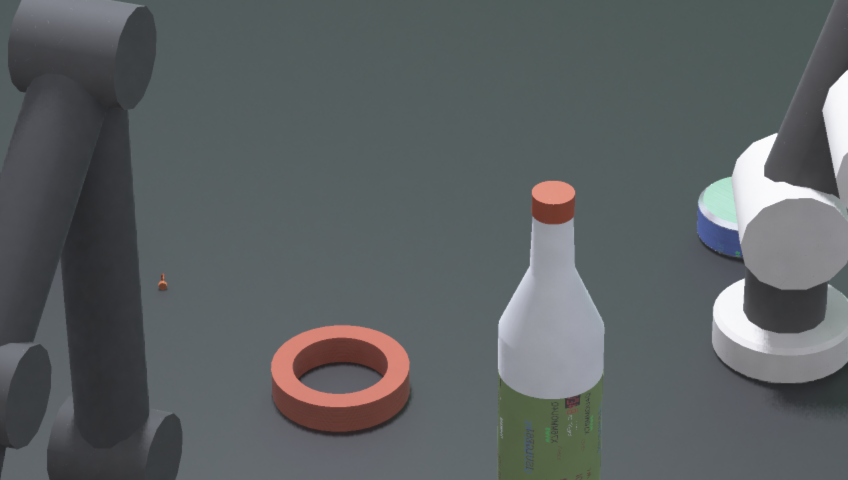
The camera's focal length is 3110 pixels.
Find the depth of the bottle at (550, 357). Answer in metres. Just the number.
2.20
What distance separates point (561, 443) from the camera, in metres? Just the number.
2.24
How far back from the lens is point (585, 442), in metres? Just the number.
2.25
How far are point (273, 408) and the bottle at (550, 357) from each other, in metres? Just the number.
0.34
I'm checking: point (147, 120) further than 4.6 m from the camera? (yes/no)
no
What's the camera depth reading for point (273, 408), in metres? Just the number.
2.46
Which is nearer in depth, point (681, 127) or point (812, 171)?
point (812, 171)
